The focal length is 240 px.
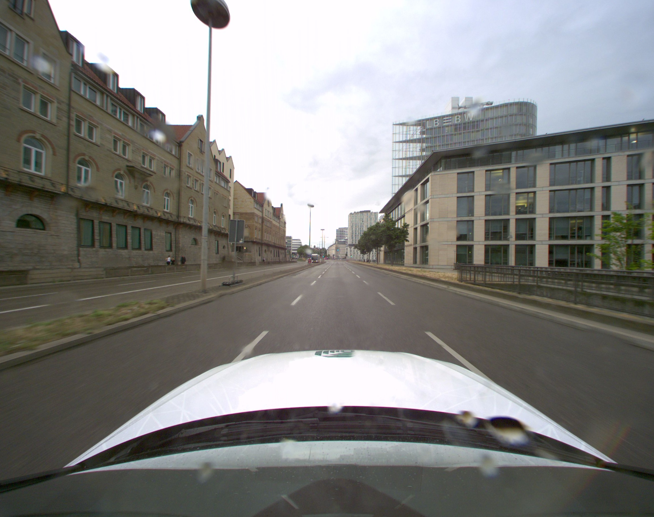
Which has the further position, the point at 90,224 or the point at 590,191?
the point at 590,191

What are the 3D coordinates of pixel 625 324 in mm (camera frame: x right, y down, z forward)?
(5720, 1283, 4758)

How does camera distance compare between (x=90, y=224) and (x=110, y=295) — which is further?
(x=90, y=224)

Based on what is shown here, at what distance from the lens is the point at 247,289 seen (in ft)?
41.5

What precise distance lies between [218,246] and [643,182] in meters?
59.5

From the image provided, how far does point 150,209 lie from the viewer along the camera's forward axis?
2720cm

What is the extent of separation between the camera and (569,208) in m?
33.8

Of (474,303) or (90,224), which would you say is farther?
(90,224)

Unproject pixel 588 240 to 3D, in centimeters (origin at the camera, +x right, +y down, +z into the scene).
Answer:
(3321, -211, 3159)

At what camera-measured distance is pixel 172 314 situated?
699 centimetres

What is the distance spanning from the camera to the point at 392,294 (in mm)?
10230

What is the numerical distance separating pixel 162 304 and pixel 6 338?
3.11m

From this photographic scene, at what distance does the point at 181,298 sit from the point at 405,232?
38.4m

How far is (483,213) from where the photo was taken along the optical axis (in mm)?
36043

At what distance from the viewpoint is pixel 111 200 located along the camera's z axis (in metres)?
22.5

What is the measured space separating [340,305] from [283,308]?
1.82 m

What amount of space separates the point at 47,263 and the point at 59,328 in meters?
19.2

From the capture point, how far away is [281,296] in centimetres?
988

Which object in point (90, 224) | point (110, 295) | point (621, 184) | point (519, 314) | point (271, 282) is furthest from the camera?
point (621, 184)

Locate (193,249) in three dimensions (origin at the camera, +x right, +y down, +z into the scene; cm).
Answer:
(-1927, -102, 3408)

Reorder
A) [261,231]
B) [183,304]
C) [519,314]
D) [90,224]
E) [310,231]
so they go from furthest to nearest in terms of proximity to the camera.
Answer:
[261,231] > [310,231] > [90,224] > [183,304] > [519,314]

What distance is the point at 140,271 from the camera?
20877mm

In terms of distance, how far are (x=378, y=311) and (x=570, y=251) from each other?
39.9m
